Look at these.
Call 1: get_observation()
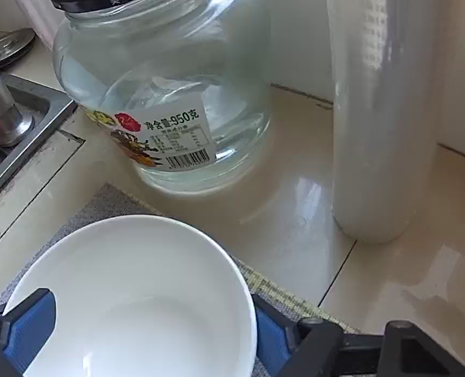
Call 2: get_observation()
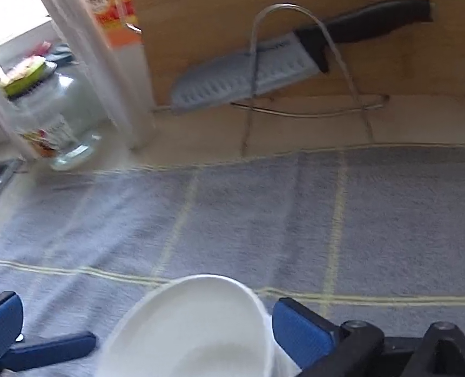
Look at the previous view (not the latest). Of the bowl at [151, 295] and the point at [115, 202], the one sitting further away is the point at [115, 202].
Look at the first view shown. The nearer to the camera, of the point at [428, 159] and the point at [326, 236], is the point at [428, 159].
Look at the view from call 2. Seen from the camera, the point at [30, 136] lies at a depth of 0.499m.
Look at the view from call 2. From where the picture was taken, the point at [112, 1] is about 0.460m away.
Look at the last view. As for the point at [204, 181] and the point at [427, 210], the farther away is the point at [204, 181].
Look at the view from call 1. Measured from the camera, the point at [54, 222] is 0.248m away.
